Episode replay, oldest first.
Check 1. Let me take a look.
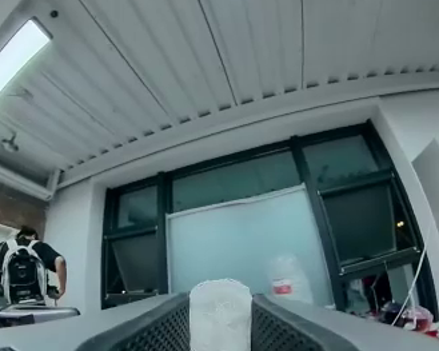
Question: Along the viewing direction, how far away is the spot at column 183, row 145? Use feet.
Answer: 7 feet

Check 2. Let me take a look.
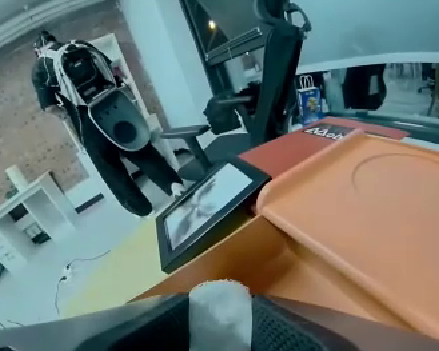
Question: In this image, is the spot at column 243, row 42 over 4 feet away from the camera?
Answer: yes

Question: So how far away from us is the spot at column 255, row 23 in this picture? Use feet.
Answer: 5 feet

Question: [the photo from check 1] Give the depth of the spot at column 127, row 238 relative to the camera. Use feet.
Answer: 8 feet

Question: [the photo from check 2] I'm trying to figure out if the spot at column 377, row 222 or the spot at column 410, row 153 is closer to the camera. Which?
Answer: the spot at column 377, row 222

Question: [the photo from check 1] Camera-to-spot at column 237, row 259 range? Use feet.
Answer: 6 feet

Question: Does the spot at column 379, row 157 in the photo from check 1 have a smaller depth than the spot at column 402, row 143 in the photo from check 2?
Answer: no

